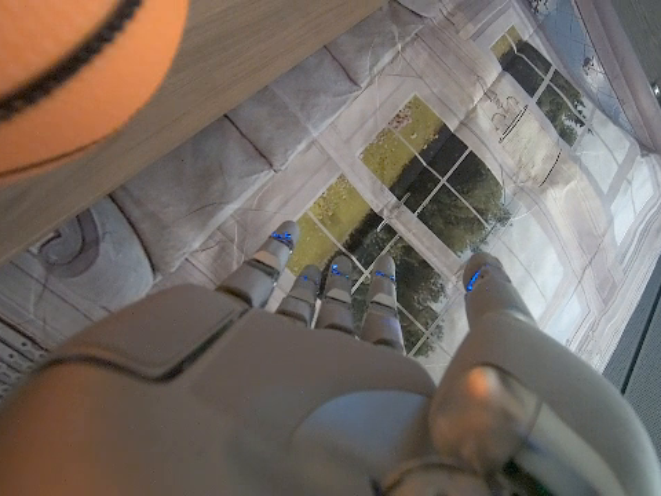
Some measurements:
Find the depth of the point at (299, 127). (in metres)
0.462m
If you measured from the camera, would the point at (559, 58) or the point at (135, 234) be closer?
The point at (135, 234)
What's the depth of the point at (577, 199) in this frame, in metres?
0.534m
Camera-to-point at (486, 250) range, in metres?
0.474m
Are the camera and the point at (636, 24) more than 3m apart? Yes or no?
No
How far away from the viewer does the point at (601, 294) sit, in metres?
0.584m
